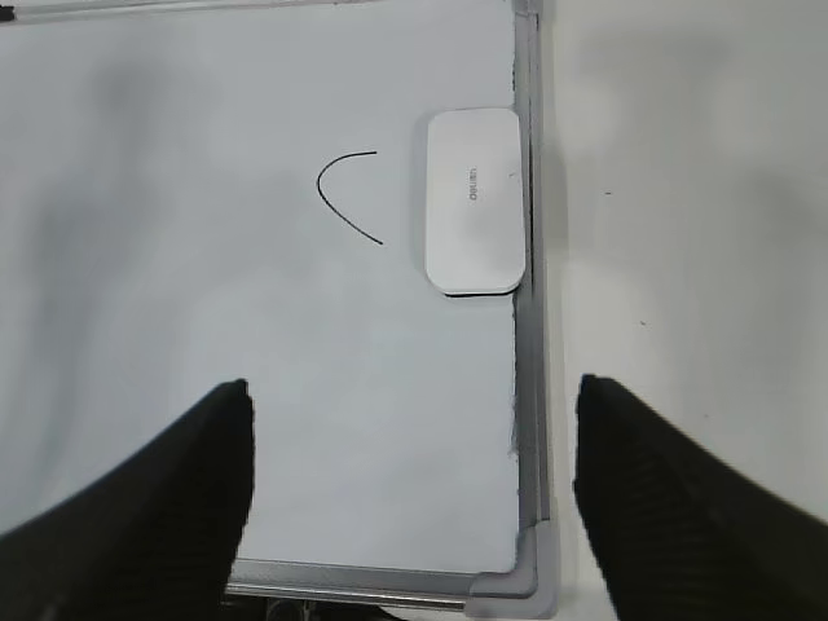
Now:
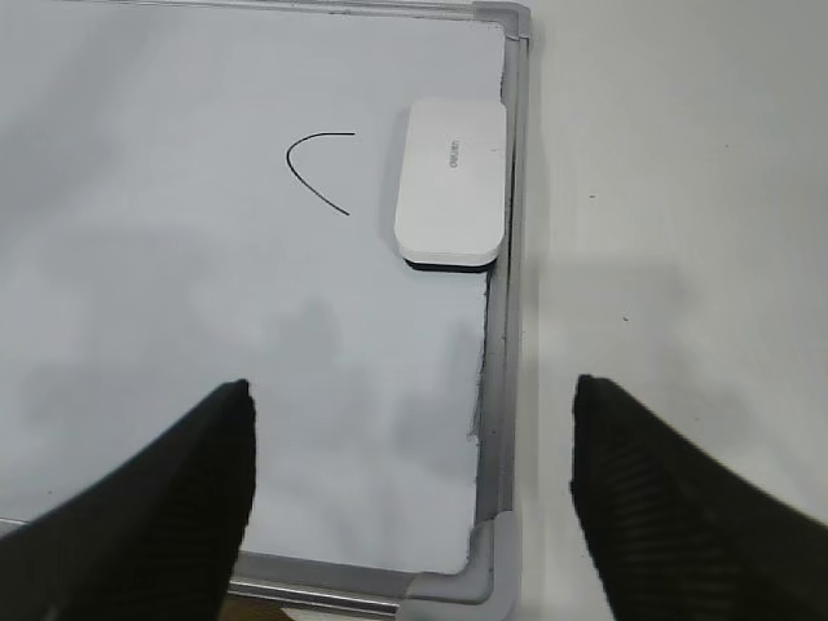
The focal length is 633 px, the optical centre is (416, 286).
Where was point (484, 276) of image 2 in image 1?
[511, 297]
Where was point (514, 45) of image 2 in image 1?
[523, 23]
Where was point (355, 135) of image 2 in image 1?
[377, 153]
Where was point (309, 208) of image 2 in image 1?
[346, 240]
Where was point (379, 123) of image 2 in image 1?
[399, 137]
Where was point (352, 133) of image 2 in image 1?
[374, 152]
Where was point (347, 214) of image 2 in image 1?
[380, 243]
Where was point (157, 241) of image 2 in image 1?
[218, 288]
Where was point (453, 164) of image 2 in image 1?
[473, 197]
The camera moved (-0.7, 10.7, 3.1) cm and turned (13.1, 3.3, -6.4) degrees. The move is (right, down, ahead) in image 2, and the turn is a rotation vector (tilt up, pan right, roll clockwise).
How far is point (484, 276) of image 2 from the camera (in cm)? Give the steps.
Match in image 1: (511, 297)
Lens distortion: small
With the camera's turn undone = (511, 297) rotated by (-13.1, -3.3, 6.4) degrees = (466, 453)
Shift in y = 453 - 276 = 177 px
Pixels from centre = 453 - 286 = 167 px
Depth = (focal length · move down - pixels from centre · move ahead) / shift = (633 · 10.7 - 167 · 3.1) / 177 = (6773.1 - 517.7) / 177 = 6255.4 / 177 = 35.3 cm
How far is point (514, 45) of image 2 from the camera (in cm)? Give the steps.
Match in image 1: (523, 23)
Lens distortion: small
With the camera's turn undone = (523, 23) rotated by (-13.1, -3.3, 6.4) degrees = (499, 192)
Shift in y = 192 - 45 = 147 px
Pixels from centre = 192 - 286 = -94 px
Depth = (focal length · move down - pixels from centre · move ahead) / shift = (633 · 10.7 - (-94) · 3.1) / 147 = (6773.1 - (-291.4)) / 147 = 7064.5 / 147 = 48.1 cm
